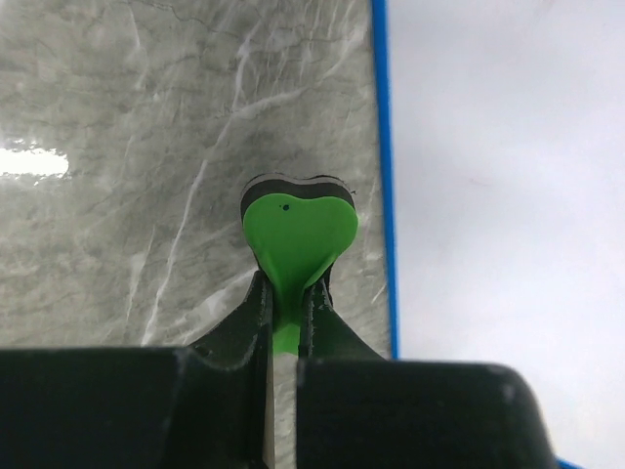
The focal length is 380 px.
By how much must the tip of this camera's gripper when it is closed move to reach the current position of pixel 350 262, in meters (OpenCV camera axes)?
(0.028, -0.003, 0.066)

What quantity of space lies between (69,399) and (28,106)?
0.427 ft

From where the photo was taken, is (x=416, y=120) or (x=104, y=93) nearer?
(x=104, y=93)

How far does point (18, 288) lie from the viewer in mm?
151

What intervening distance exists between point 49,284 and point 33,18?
9.8 centimetres

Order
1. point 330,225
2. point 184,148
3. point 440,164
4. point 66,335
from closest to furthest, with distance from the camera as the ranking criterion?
point 330,225
point 184,148
point 66,335
point 440,164

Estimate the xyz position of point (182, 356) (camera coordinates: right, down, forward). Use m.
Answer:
(-0.012, 0.011, 0.036)

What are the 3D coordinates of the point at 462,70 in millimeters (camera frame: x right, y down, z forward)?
(73, -80, 182)

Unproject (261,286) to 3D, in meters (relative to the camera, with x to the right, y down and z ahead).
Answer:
(-0.016, 0.016, 0.121)

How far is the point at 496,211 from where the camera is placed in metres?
0.243

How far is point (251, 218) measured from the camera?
117 mm

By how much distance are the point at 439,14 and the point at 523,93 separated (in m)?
0.074

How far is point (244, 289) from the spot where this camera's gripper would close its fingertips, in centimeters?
5.5

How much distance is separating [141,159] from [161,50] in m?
0.040

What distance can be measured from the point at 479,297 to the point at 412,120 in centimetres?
15.9

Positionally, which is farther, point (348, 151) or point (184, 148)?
point (348, 151)

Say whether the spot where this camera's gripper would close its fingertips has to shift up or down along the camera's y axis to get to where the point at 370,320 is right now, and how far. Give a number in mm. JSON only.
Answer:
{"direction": "down", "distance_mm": 37}

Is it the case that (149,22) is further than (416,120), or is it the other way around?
(416,120)

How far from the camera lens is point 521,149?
0.738ft

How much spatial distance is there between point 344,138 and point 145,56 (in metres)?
0.086

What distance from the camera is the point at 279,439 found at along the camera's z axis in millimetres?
64

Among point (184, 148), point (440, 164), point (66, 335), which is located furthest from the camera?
point (440, 164)

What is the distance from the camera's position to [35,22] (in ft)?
0.374

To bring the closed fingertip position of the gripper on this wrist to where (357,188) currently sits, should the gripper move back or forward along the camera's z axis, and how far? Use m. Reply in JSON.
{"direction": "forward", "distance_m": 0.042}

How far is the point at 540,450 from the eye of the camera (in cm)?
2.9

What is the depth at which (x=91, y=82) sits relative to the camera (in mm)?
127

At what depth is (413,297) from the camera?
0.837 ft
